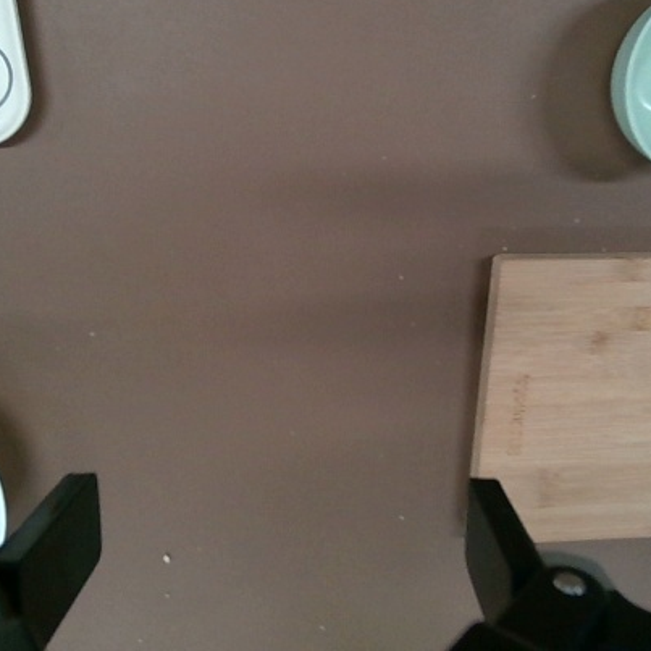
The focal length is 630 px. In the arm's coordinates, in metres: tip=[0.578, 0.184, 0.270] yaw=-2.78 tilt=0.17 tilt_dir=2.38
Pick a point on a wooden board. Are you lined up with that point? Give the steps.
Wooden board: at (634, 393)
Spot straight below the gripper: (281, 249)
Gap right in the image ≈ 0.260 m
Gap up in the image ≈ -0.115 m
Image right, in the arm's axes = (cos(yaw), sin(yaw)) = (cos(-2.78), sin(-2.78)) = (-0.935, -0.354)
Image up, in the arm's axes = (-sin(yaw), cos(yaw)) = (0.354, -0.935)
Move = gap right × image right + gap up × image up = 0.260 × (-0.935, -0.354) + (-0.115) × (0.354, -0.935) = (-0.284, 0.015) m
Target = tip + move = (0.578, 0.184) + (-0.284, 0.015) = (0.294, 0.199) m
Length of the move = √((-0.284)² + 0.015²) = 0.284 m
Lined up (within 0.02 m)? 0.284 ≥ 0.02, so no
